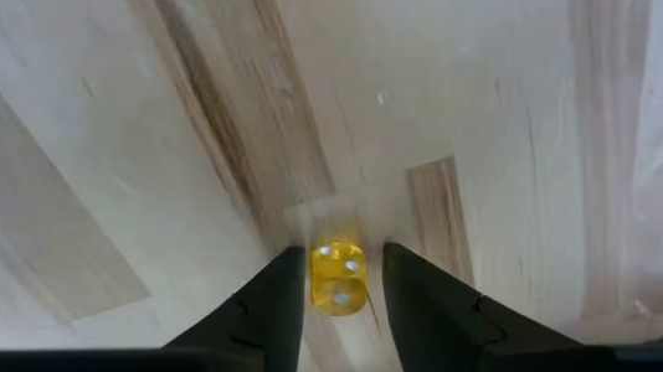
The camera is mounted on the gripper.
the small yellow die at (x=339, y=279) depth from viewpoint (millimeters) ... 104
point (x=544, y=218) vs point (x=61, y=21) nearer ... point (x=61, y=21)
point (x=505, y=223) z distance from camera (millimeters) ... 108
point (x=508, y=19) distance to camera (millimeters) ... 84
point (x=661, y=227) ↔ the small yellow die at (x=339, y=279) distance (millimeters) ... 90
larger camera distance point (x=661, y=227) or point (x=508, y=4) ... point (x=661, y=227)
